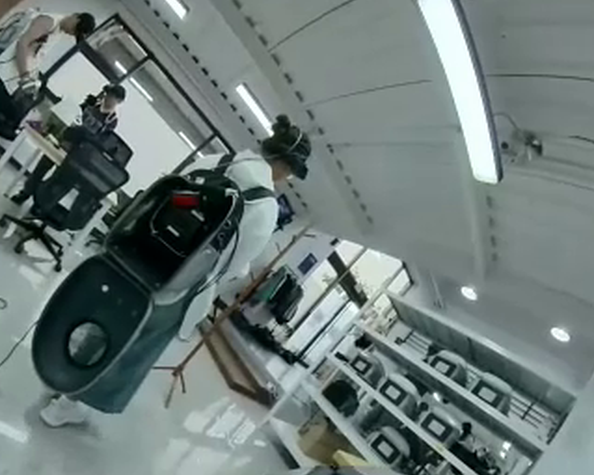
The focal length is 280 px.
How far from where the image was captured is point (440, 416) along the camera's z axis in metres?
1.618

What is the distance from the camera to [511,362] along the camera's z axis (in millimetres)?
1569

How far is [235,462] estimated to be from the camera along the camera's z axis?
4.837 feet

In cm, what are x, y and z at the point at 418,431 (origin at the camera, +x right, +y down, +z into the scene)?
(82.9, 128.3, 148.9)

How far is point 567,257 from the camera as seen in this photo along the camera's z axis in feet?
5.849

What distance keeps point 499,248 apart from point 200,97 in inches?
177.80

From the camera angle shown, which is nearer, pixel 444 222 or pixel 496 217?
pixel 496 217

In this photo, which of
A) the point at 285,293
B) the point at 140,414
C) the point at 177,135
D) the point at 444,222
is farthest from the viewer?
the point at 285,293

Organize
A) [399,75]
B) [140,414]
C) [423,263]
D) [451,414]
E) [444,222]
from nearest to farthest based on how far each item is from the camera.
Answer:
[140,414] → [451,414] → [399,75] → [444,222] → [423,263]

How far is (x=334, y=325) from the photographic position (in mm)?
6322

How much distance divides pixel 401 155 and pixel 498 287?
64.67 inches

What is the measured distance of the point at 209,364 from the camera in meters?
3.009

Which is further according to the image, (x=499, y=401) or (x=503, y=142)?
(x=503, y=142)

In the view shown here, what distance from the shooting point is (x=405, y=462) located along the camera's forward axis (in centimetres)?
159.2

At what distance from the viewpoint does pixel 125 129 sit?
4.082m

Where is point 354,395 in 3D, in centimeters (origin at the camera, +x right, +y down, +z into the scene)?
(53.4, 146.4, 230.4)

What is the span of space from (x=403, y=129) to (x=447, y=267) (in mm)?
1627

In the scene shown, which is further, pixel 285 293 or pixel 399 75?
pixel 285 293

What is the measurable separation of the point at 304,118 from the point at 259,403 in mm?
3401

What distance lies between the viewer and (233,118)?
468.4 cm

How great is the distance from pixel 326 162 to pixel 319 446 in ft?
10.507

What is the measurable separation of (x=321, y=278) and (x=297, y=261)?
817 millimetres

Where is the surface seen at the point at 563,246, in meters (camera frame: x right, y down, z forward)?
(2.130, -0.087, 1.773)
